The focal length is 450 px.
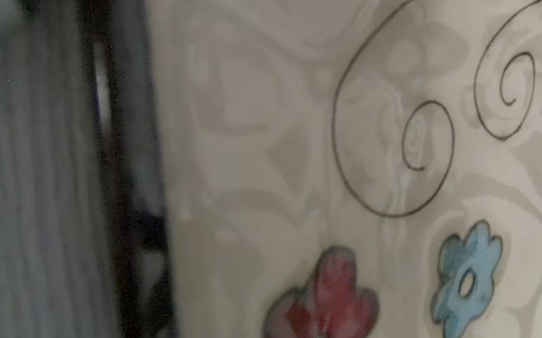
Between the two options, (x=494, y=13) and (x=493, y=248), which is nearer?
(x=494, y=13)

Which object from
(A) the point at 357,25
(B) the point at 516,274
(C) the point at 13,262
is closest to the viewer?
(A) the point at 357,25

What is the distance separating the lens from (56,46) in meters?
0.12

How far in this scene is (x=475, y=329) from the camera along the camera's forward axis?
0.15m

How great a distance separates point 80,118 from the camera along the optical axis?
5.06 inches

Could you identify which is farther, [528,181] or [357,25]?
[528,181]

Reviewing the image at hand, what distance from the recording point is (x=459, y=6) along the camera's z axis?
115 mm

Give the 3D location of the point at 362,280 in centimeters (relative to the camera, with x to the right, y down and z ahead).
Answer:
(2.5, 2.9, 12.5)

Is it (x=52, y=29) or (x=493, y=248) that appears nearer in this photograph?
(x=52, y=29)

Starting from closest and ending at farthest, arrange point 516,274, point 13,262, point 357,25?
point 357,25 → point 13,262 → point 516,274

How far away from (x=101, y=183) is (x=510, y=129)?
120mm

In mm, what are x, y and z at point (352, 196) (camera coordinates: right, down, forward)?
(21, 7, 117)

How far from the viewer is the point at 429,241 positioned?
0.440 ft

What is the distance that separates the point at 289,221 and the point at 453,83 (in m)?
0.06

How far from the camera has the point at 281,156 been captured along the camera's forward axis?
0.10 metres

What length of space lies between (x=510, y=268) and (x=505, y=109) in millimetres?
60

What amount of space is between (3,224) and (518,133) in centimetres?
14.3

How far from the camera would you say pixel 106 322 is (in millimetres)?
143

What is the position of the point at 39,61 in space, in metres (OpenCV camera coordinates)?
(-0.048, -0.023, 0.123)

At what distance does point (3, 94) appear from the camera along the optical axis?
12.3 centimetres

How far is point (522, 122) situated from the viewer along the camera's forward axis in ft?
0.46

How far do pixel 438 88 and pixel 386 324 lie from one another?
67 mm

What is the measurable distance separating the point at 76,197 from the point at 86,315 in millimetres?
30
